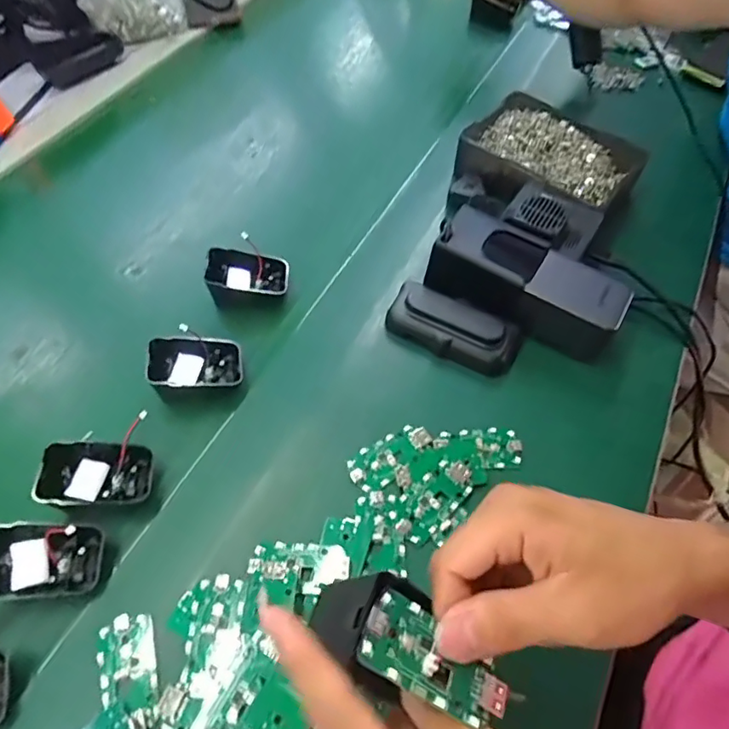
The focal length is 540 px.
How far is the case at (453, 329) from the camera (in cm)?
44.7
